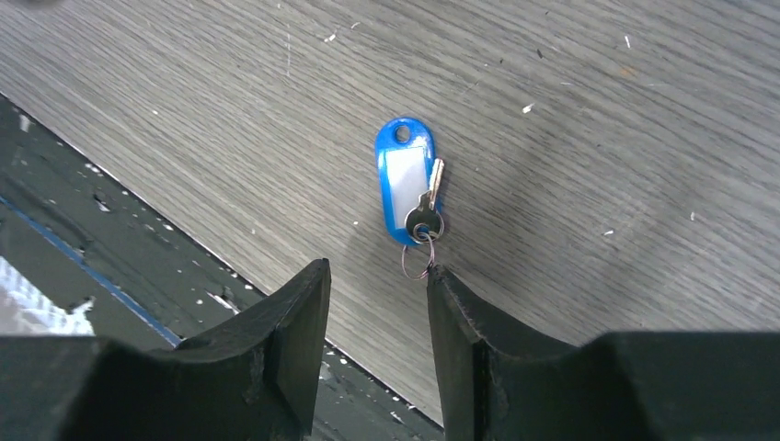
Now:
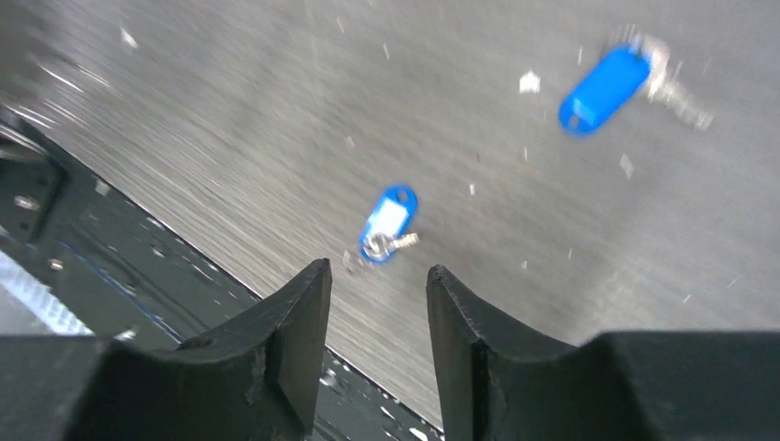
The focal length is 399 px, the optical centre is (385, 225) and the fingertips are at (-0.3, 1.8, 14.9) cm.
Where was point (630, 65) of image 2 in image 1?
out of view
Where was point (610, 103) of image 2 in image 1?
out of view
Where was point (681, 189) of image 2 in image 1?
out of view
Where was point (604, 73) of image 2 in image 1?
out of view
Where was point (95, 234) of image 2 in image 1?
[32, 185]
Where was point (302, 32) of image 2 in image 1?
out of view
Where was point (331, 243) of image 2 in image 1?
[314, 196]
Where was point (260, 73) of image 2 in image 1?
out of view
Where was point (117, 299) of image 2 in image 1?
[69, 265]
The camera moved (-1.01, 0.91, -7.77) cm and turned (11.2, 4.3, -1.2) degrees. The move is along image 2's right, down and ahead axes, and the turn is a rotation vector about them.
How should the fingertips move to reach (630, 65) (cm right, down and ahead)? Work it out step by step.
Same point in image 1: out of view, so can't triangulate
Depth ≈ 19.2 cm
Right of the camera ≈ 12.0 cm
Down from the camera ≈ -7.8 cm
Offset = (right, down, depth) − fingertips = (12.0, -7.8, 19.2) − (-0.3, 1.8, 14.9) = (12.3, -9.6, 4.3) cm
Between the fingers? no
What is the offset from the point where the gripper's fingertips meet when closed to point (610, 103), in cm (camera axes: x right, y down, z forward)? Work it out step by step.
Same point in image 1: out of view, so can't triangulate
Depth ≈ 19.5 cm
Right of the camera = (x − centre x) × depth ÷ focal length = (610 − 385) × 19.5 ÷ 399 = 11.0 cm
Down from the camera = (y − centre y) × depth ÷ focal length = (103 − 225) × 19.5 ÷ 399 = -6.0 cm
Offset = (right, down, depth) − fingertips = (11.0, -6.0, 19.5) − (-0.3, 1.8, 14.9) = (11.3, -7.8, 4.6) cm
Between the fingers? no
